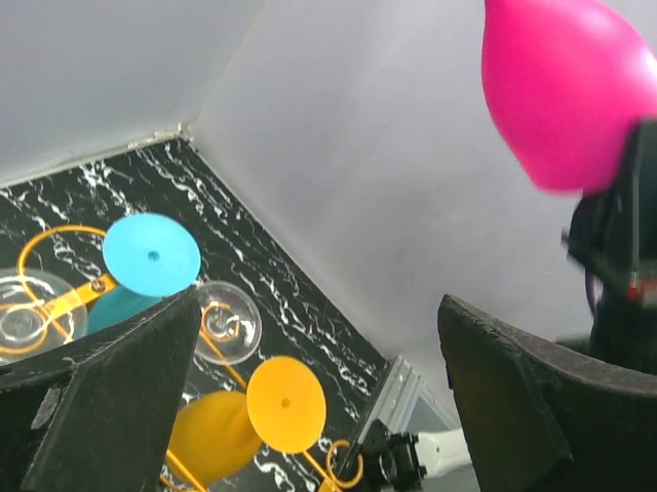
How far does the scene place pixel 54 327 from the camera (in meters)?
0.248

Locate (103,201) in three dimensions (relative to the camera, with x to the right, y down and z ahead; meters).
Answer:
(-0.382, -0.083, 0.702)

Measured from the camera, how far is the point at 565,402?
69mm

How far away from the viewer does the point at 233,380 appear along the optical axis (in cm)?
67.2

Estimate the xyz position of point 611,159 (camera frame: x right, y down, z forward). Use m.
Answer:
(0.154, -0.048, 0.211)

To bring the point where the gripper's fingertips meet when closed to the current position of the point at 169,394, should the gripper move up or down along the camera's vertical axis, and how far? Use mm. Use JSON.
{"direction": "down", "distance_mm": 25}

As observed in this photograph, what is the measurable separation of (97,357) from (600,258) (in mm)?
267

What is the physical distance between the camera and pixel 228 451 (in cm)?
35.8

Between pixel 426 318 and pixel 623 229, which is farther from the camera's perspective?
pixel 426 318

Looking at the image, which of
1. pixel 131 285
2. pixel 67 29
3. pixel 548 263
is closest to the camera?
pixel 131 285

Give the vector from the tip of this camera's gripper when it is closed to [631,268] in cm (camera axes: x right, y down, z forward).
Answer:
(17.1, -0.8, 6.7)

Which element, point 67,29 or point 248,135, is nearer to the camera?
point 67,29

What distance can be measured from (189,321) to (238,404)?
0.860ft

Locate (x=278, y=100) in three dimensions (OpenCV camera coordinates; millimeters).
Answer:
(-87, -306, 830)

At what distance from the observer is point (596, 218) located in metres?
0.239

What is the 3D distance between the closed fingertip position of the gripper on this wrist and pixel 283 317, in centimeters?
68.0

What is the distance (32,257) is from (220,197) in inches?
15.22

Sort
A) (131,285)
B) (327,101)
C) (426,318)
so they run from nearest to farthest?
1. (131,285)
2. (327,101)
3. (426,318)

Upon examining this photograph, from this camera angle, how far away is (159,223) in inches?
13.21

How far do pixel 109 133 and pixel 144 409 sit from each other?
0.780 meters

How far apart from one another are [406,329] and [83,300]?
73.8 cm

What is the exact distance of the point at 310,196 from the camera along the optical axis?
0.881 metres

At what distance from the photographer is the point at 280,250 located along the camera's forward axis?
91.5 centimetres

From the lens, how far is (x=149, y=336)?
10.6 cm

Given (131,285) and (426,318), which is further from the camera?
(426,318)

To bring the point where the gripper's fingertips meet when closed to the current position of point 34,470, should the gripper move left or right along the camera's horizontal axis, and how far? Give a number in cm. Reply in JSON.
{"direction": "left", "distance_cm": 4.7}

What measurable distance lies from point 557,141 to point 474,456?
0.178 m
